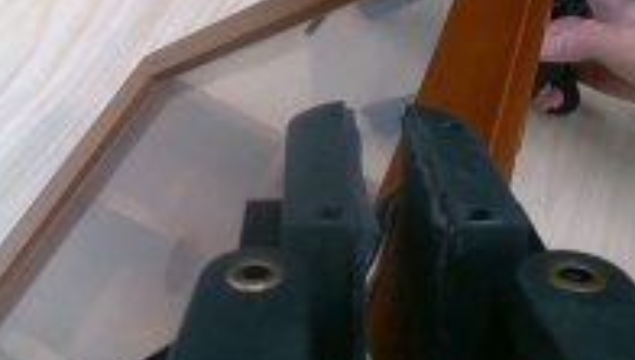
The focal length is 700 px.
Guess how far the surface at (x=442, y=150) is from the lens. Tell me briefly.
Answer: Approximately 94 mm.
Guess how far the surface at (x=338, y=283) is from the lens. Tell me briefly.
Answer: Approximately 82 mm.
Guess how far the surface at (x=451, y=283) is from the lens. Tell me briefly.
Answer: Approximately 79 mm.
